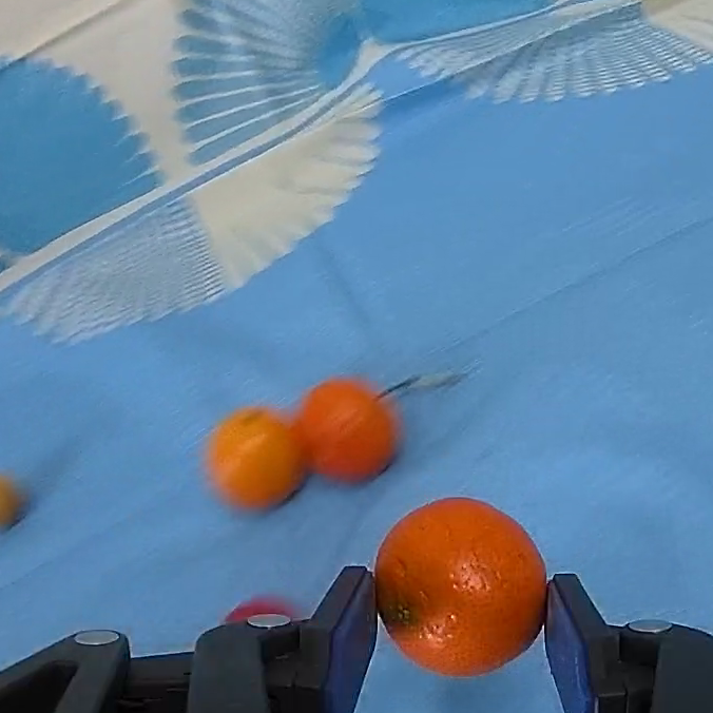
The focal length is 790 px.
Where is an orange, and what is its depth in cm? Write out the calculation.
Pixel: (461, 575)
Edge pixels: (418, 508), (503, 664)
Size in pixels = sqrt((503 - 418)^2 + (664 - 508)^2) = 178 px
Physical size: about 3.2 cm
Depth = focal length * physical size / size in pixels = 790 * 3.2 / 178 = 14.2 cm
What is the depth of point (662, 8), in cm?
43.3
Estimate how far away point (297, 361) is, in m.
0.330
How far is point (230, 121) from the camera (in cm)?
47.0
